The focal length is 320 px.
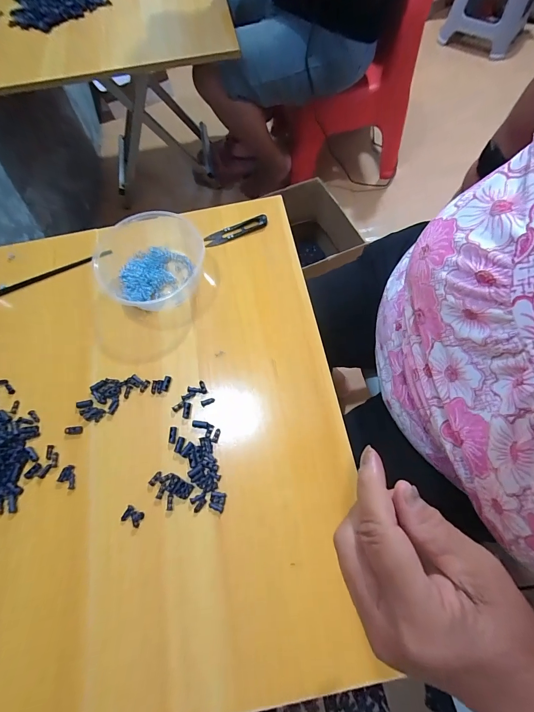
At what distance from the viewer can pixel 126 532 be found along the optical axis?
1.188ft

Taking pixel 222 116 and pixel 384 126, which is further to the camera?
pixel 384 126

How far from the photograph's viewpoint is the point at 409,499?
0.190 meters

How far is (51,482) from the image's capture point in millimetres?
386

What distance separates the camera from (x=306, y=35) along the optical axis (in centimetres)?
77.7

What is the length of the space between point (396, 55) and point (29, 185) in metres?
1.110

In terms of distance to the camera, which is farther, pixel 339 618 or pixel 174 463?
pixel 174 463

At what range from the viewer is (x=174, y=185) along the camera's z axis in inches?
44.76

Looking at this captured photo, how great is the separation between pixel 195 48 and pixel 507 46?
1.531 meters

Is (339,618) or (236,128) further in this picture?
(236,128)

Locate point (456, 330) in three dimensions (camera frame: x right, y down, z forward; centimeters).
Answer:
(13.4, -1.9, 22.4)

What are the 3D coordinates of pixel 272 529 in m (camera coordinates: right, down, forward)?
(0.007, 0.184, 0.354)

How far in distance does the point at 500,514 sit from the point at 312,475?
0.189 m

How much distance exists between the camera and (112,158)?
4.372 ft

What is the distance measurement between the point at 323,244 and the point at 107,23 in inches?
30.14

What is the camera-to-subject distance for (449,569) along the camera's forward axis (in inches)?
6.77

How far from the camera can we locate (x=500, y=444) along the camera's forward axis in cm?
21.2

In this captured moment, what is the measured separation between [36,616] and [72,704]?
0.273 feet

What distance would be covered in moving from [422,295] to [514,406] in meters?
0.099

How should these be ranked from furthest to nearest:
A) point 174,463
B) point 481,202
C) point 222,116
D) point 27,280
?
1. point 222,116
2. point 27,280
3. point 174,463
4. point 481,202

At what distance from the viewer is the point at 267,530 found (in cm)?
35.4

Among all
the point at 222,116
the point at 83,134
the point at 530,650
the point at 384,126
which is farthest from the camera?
the point at 83,134

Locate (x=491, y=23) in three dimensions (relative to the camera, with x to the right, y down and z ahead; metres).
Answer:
(1.027, -1.522, 1.387)
